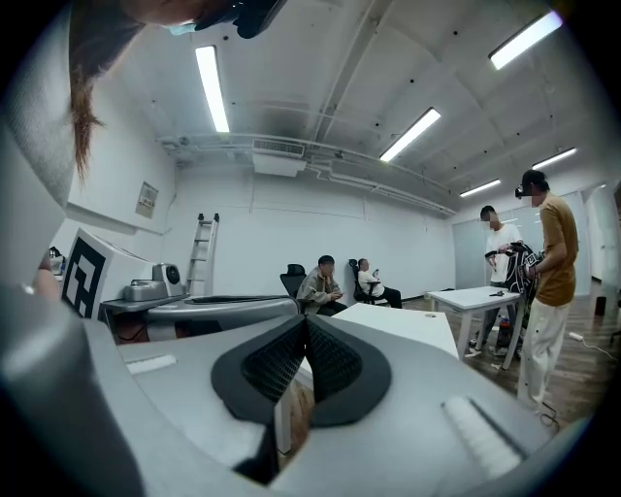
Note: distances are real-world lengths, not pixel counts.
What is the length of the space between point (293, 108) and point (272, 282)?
9.055 ft

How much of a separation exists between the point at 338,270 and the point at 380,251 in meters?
1.130

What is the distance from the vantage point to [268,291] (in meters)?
2.466

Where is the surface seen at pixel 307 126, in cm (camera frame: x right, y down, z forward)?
(-0.5, -187.9, 200.9)

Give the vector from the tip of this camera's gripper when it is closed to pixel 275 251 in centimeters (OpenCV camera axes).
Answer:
(-57.1, 10.2, 247.8)

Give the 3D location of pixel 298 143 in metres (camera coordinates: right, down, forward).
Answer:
(-0.146, -1.620, 2.114)

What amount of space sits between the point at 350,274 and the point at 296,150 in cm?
244.2

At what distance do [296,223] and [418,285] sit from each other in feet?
11.461

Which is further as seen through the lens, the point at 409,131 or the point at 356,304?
the point at 409,131

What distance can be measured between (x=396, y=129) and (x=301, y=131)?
179.4cm

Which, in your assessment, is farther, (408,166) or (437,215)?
(437,215)

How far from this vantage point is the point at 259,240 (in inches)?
100.36

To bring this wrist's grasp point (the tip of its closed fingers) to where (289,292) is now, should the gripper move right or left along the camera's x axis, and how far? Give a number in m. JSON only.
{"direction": "left", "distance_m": 0.213}

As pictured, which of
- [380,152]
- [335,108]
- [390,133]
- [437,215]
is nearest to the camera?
[335,108]

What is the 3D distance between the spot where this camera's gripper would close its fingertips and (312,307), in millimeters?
1506

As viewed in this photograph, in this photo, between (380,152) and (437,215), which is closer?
(380,152)

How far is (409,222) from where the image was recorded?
3442mm

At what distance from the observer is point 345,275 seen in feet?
9.256

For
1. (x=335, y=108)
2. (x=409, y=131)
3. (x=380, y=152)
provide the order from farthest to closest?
(x=380, y=152)
(x=335, y=108)
(x=409, y=131)

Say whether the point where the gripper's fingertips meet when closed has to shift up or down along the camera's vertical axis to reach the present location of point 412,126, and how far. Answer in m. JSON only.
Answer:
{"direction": "up", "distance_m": 1.503}

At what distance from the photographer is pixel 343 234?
9.602 ft

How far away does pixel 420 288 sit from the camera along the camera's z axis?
324.8cm

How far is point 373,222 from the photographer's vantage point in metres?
3.143

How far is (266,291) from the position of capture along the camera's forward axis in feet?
8.069

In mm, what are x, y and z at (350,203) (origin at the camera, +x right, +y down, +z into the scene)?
(945, -871, 3081)

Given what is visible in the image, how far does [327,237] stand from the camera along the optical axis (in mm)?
2844

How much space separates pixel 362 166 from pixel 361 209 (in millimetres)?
924
